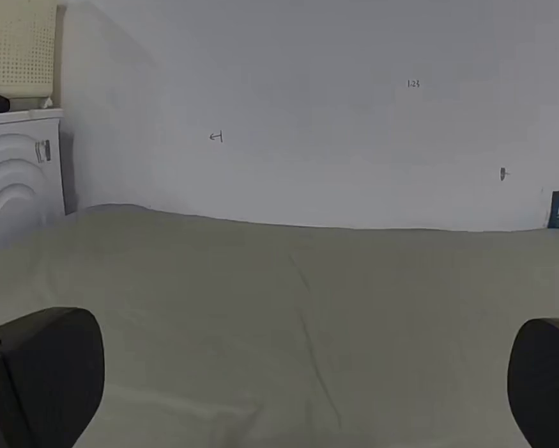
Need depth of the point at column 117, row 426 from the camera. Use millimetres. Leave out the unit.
383
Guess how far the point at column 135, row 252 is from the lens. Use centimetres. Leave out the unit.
87.7
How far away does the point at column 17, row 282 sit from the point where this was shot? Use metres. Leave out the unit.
0.651
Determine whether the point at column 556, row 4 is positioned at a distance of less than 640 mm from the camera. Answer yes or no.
no
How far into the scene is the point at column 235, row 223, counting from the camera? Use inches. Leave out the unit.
45.9
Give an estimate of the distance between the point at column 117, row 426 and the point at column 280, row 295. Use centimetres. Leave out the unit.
40.7
